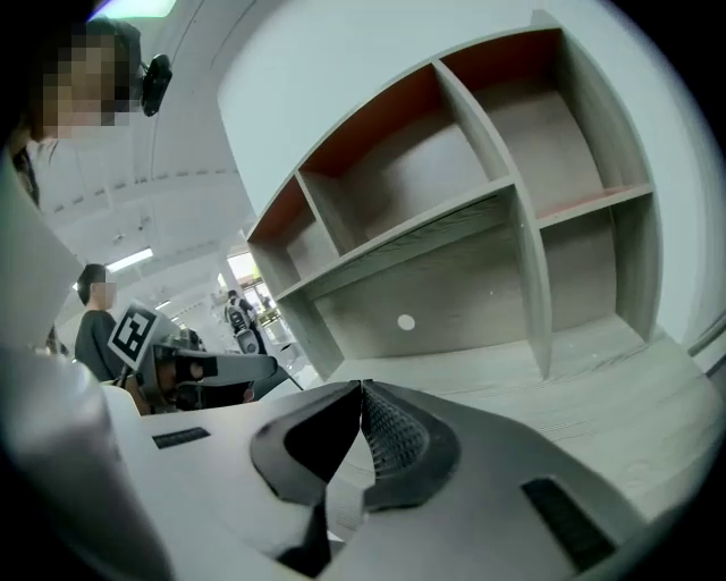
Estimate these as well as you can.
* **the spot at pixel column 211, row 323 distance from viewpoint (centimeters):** 329.3
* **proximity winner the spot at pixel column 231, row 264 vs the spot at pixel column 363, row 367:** spot at pixel column 363, row 367
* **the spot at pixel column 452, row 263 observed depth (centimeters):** 35.0
